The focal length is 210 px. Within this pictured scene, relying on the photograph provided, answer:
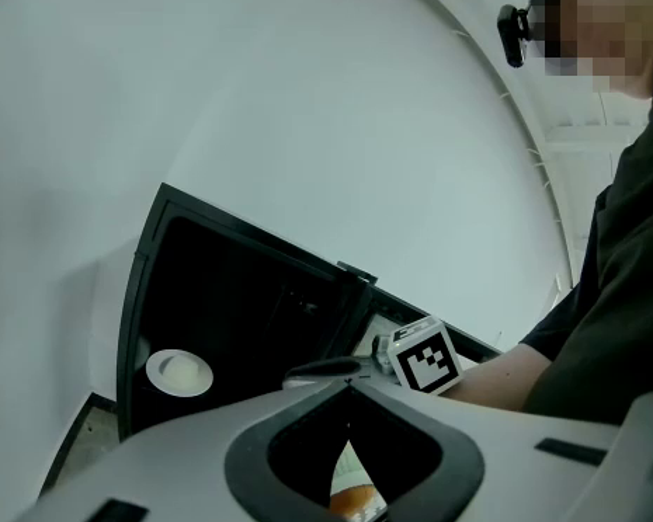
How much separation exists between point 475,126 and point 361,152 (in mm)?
870

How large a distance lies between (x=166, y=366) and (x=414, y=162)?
1.173m

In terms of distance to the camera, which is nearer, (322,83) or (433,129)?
(322,83)

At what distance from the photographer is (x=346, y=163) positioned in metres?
0.820

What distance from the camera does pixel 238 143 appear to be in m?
0.682

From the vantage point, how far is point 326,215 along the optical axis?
2.725 feet

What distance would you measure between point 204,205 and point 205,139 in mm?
546

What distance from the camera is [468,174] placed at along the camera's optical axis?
104.5 cm

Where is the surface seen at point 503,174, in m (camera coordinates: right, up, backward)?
(1.227, 0.633, -1.160)

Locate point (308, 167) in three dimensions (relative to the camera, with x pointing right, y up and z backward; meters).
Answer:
(-0.072, 0.355, -0.776)

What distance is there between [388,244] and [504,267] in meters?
1.149

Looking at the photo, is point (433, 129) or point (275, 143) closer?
point (275, 143)

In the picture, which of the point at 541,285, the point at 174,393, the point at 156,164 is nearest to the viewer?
the point at 174,393

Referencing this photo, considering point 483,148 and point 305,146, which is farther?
point 483,148

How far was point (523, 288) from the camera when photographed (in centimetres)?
151.1

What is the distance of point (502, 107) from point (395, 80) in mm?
1013

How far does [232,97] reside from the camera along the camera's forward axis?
63.7 cm

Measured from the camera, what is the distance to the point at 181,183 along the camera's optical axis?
63.8 centimetres

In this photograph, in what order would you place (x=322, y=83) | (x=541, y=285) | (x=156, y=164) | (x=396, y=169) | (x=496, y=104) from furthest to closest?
(x=541, y=285)
(x=496, y=104)
(x=396, y=169)
(x=322, y=83)
(x=156, y=164)

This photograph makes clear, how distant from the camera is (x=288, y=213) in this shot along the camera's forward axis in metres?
0.784

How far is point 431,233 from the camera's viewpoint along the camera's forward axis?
40.05 inches

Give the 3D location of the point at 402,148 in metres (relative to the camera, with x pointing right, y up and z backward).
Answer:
(0.342, 0.529, -0.886)

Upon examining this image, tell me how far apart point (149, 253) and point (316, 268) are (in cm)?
26.9
